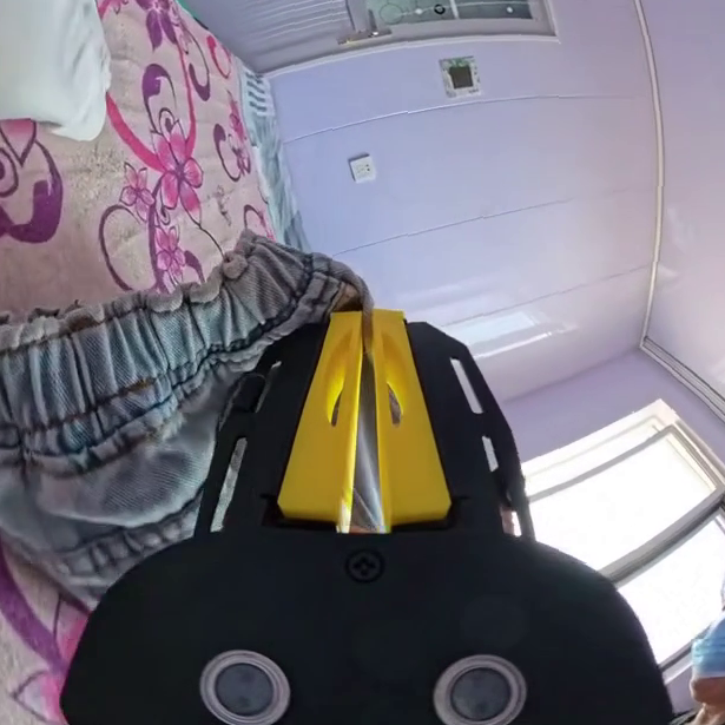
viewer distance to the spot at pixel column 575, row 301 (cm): 210
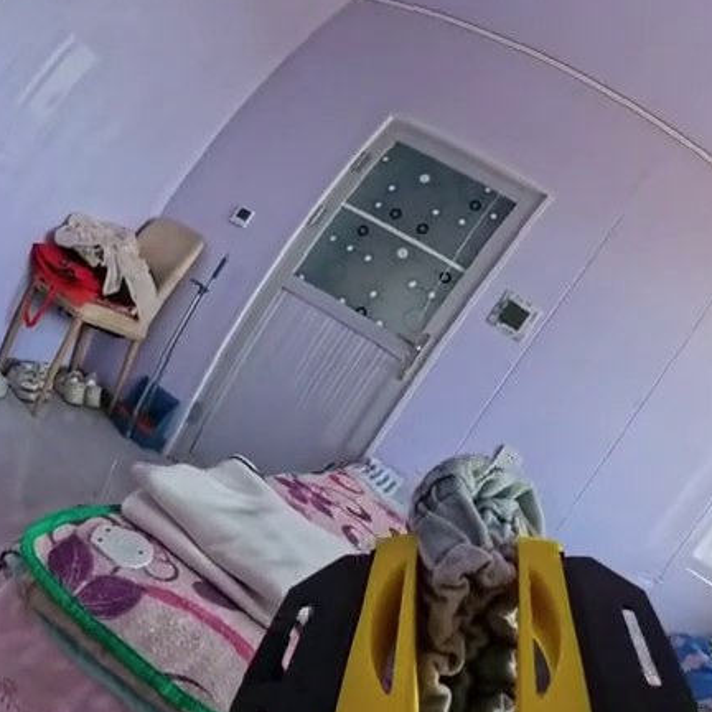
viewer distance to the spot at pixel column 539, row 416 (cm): 219
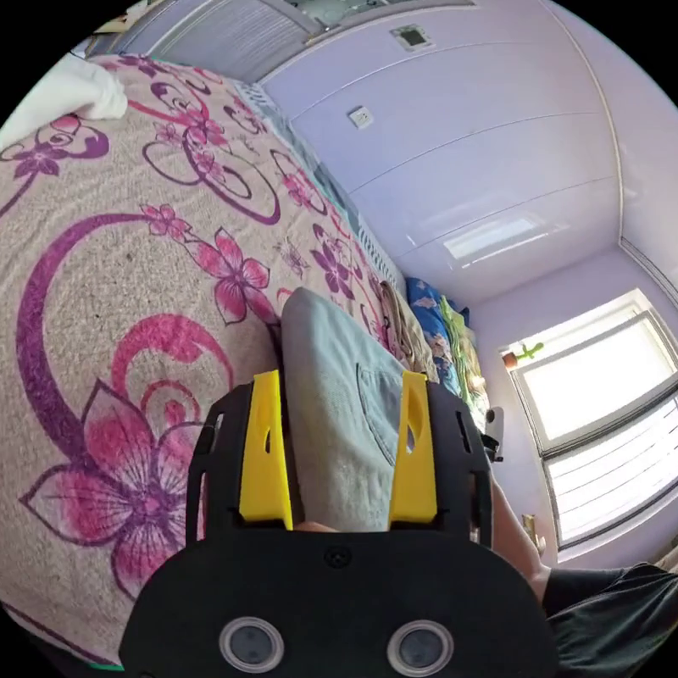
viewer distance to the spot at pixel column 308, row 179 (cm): 84
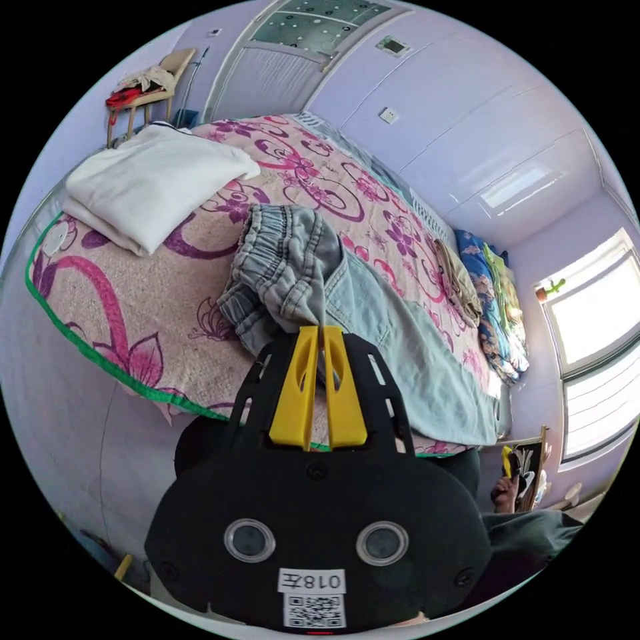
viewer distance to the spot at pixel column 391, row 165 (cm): 123
